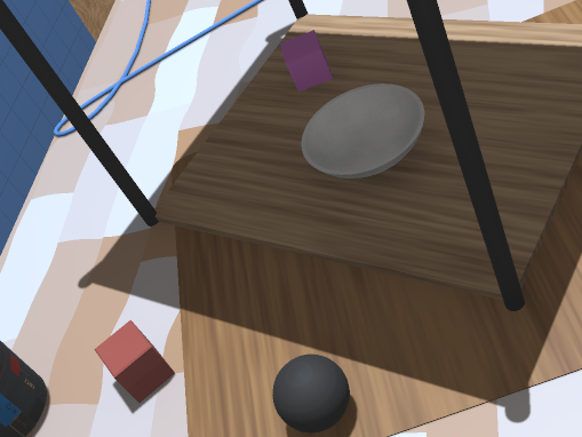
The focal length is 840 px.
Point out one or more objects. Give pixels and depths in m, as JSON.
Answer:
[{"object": "cube", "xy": [305, 61], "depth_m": 0.663}]

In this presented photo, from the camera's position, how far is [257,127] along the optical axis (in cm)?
67.1

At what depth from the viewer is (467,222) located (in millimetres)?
526

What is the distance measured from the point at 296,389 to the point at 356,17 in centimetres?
38.5

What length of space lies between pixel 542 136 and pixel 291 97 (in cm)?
21.6

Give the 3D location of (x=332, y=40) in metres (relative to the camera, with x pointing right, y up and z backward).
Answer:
(0.035, 0.151, -0.713)

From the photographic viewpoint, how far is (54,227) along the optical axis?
27.35 inches

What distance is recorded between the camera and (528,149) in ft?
1.796

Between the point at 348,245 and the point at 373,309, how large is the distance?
5.3cm

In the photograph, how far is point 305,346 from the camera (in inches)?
20.36

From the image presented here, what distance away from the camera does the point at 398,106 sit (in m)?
0.606

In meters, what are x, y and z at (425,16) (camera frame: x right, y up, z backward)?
(0.054, 0.081, -0.336)

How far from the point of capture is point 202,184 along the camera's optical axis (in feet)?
2.127

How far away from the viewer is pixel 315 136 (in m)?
0.611
